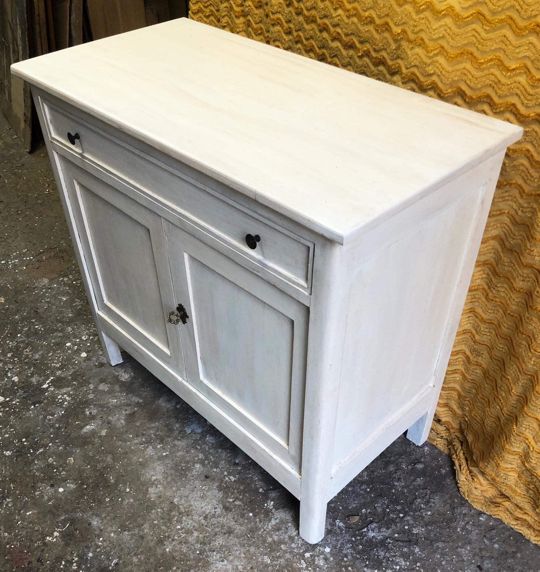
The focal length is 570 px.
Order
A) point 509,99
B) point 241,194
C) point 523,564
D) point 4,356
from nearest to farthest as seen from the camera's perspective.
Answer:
point 241,194 → point 509,99 → point 523,564 → point 4,356

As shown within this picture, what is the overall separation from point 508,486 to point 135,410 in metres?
1.03

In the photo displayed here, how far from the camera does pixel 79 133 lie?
1.27 metres

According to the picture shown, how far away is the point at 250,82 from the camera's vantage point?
1161mm

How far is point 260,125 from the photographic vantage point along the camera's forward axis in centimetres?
100

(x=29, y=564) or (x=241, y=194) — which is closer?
(x=241, y=194)

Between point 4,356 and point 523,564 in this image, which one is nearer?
point 523,564

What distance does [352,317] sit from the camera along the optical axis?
94cm

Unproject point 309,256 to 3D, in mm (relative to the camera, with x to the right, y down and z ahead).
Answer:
(60, -44, 855)

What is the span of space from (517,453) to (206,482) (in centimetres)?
77

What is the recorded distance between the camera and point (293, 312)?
96 cm

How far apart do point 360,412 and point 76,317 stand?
3.97 ft

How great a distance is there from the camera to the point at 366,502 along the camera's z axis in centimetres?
144

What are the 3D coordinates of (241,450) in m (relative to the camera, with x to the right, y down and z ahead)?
(-0.08, 0.44, 1.53)

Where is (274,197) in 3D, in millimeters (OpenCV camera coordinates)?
(6, -128, 824)

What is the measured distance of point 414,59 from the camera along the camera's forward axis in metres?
1.18

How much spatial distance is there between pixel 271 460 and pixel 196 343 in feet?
1.03

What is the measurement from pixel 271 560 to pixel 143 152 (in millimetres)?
961

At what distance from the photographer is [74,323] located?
77.8 inches

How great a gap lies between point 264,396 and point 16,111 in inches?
99.9

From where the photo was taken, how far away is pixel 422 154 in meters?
0.92

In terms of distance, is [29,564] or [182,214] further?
[29,564]

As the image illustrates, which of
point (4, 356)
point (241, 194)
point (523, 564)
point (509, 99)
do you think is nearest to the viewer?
point (241, 194)
